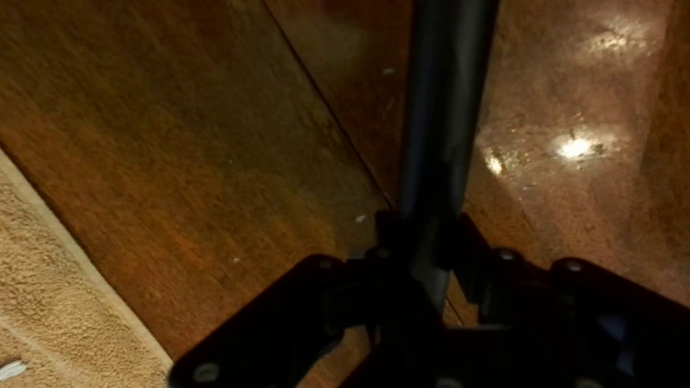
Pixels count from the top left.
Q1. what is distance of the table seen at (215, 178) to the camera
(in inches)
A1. I'd estimate 7.6 in.

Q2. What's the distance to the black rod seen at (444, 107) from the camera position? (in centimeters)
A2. About 13.1 cm from the camera.

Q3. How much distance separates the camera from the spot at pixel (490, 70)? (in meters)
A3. 0.166 m from the camera.

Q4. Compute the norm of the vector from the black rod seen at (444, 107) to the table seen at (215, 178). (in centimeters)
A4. ~11.6 cm

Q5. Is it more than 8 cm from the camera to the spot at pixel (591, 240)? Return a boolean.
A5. true

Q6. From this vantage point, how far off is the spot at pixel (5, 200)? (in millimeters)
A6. It's roughly 195 mm from the lens.

